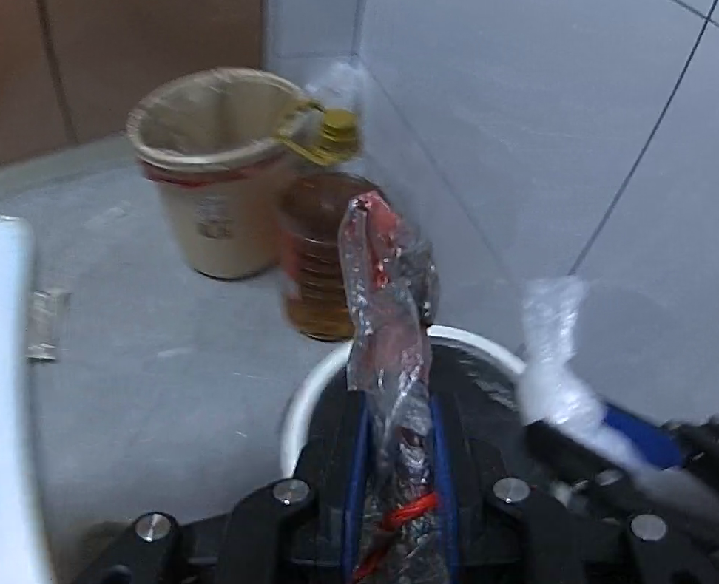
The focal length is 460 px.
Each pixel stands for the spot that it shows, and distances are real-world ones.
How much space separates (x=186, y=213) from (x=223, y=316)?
0.182 m

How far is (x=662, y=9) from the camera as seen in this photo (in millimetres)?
186

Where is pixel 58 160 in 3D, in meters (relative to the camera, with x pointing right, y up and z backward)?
(-0.700, 0.294, -0.849)

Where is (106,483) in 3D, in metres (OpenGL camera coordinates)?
(-0.365, -0.270, -0.534)

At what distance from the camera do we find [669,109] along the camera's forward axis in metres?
0.208

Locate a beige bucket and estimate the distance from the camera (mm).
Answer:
(215, 172), 550 mm

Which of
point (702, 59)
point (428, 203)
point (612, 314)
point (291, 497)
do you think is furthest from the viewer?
point (428, 203)

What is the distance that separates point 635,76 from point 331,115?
1.105 feet

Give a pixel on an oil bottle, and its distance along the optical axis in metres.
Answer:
[319, 253], 0.565 metres

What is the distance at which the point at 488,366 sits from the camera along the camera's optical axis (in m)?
0.421

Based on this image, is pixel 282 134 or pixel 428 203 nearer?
pixel 282 134

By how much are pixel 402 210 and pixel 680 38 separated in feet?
1.635

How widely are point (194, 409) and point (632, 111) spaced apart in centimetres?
63.5

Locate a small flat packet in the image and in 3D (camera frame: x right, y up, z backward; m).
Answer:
(49, 324), at (-0.553, -0.058, -0.669)

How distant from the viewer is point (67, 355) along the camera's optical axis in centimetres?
64.6

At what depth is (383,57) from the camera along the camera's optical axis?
61.5 cm

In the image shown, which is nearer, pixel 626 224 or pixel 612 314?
pixel 626 224

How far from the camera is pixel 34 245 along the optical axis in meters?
0.204

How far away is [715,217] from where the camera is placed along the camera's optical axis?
0.643ft

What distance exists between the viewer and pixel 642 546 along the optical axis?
0.185 feet

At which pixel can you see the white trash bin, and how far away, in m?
[304, 401], 0.370 m
